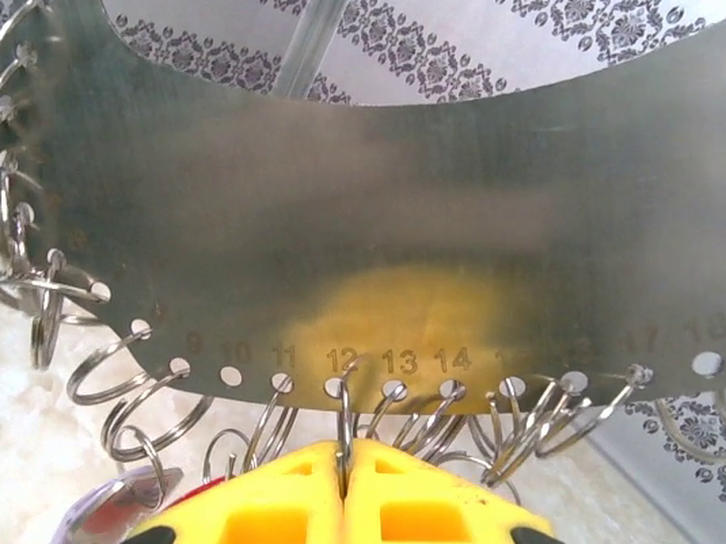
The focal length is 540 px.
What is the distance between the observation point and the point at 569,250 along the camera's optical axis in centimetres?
7.8

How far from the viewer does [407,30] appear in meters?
0.701

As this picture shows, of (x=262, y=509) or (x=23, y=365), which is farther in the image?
(x=23, y=365)

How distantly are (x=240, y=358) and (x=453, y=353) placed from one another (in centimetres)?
3.5

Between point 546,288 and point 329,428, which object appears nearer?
point 546,288

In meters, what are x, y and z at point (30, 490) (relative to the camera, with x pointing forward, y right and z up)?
(0.274, -0.176, -0.116)

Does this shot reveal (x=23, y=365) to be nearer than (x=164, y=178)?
No

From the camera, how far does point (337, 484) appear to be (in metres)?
0.075

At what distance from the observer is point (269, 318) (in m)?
0.086

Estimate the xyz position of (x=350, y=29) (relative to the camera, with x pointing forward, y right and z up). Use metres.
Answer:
(0.759, -0.018, 0.348)

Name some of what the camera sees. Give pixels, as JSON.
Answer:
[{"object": "thin silver metal hoop keyring", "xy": [345, 430]}]

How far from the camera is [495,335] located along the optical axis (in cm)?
8.4

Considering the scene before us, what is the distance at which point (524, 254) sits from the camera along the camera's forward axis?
0.260 feet

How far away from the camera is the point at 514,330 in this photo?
83 millimetres

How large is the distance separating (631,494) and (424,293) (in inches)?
21.34

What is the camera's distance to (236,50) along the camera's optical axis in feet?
2.435

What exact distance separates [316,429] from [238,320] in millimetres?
333

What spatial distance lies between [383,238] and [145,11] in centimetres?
68.5
